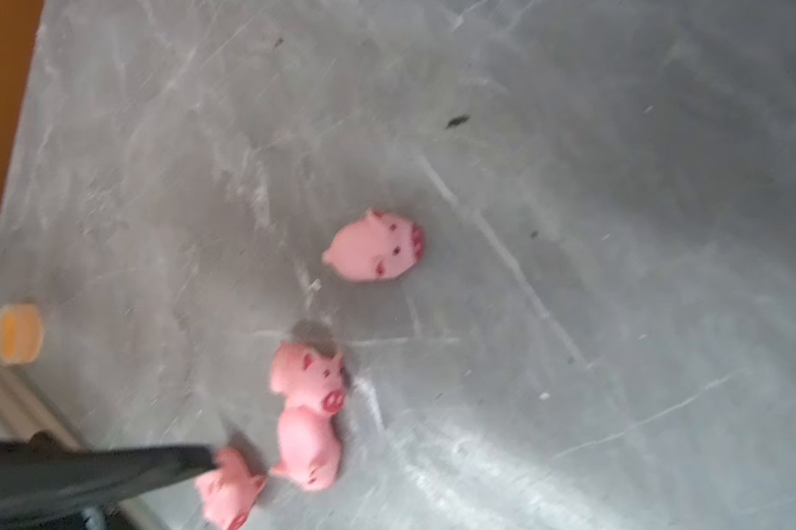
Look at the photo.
**Can I get the width of the small pink plastic pig figurine at (375, 251)? Answer in cm. Leave out the unit.**
3.3

**Estimate the actual length of the small pink plastic pig figurine at (375, 251). Answer in cm. Leave out the unit.**
4.6

**Please tell me the depth of the small pink plastic pig figurine at (375, 251) as seen from the camera. Answer in cm. Leave out the unit.**
25.7

